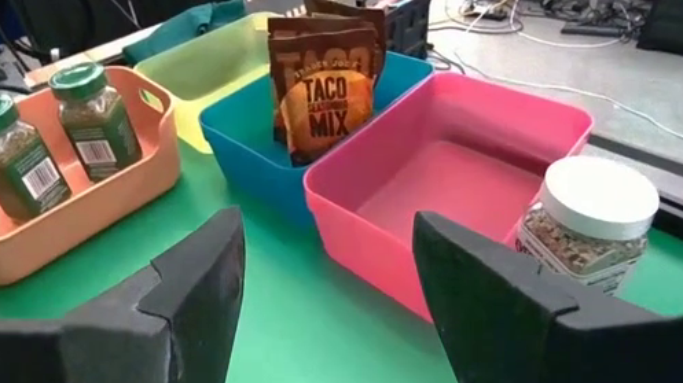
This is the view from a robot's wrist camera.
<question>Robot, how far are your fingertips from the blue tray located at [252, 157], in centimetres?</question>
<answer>I'd put it at 22.7 cm.</answer>
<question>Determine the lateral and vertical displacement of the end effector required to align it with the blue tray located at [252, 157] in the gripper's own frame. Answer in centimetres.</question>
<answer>Shift 4.1 cm left and 6.6 cm down.</answer>
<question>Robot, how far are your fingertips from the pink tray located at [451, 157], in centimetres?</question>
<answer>I'd put it at 31.3 cm.</answer>
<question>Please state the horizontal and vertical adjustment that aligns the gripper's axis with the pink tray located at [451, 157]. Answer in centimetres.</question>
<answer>Shift 12.9 cm right and 8.9 cm down.</answer>
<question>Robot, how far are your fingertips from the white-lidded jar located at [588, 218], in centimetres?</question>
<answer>I'd put it at 14.6 cm.</answer>
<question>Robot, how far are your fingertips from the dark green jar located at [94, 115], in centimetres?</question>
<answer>I'd put it at 31.1 cm.</answer>
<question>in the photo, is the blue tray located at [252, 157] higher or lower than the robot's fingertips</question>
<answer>The blue tray located at [252, 157] is higher in the photo.</answer>
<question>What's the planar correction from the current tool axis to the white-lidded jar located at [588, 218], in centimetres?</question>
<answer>Go 11.8 cm right and 4.0 cm down.</answer>
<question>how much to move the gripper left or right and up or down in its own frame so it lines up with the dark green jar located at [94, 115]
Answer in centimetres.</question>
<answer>Go 17.3 cm left and 4.6 cm down.</answer>
